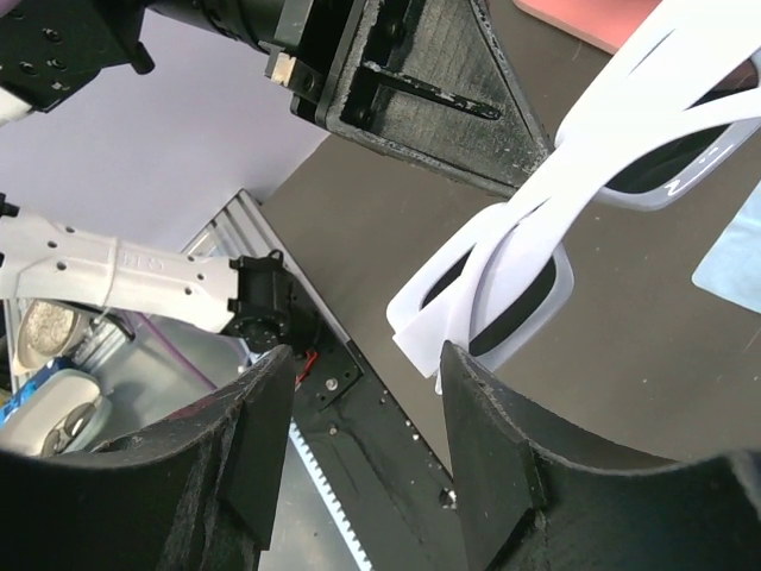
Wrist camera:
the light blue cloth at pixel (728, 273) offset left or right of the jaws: right: 12 inches
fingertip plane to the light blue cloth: 7 inches
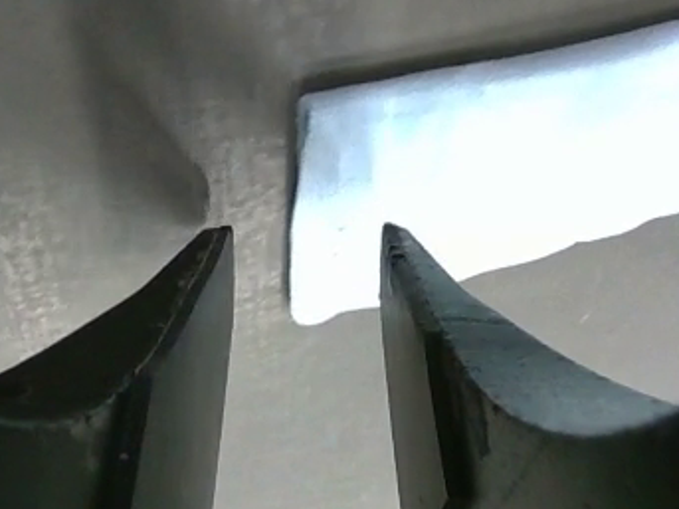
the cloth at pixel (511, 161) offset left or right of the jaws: right: 2 inches
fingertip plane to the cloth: 1 inch
